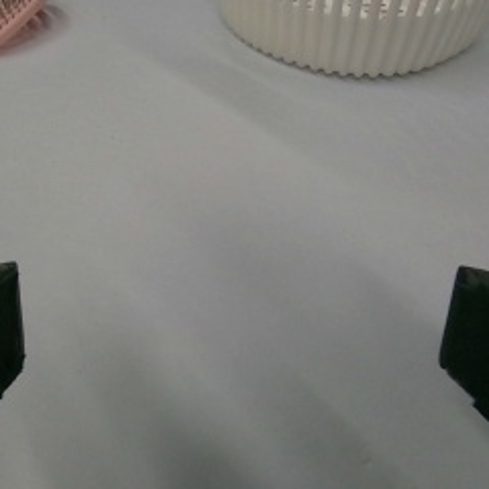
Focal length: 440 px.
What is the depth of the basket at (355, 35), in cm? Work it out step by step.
Actual size ≈ 11.6 cm
Edge pixels: (239, 38), (477, 38)
Size in the image = 477 − 239 = 238 px
Distance = focal length × actual size ÷ size in the image = 440 × 11.6 ÷ 238 = 21.4 cm
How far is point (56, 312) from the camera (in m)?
0.155
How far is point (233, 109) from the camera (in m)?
0.213
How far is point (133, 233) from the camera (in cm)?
17.3
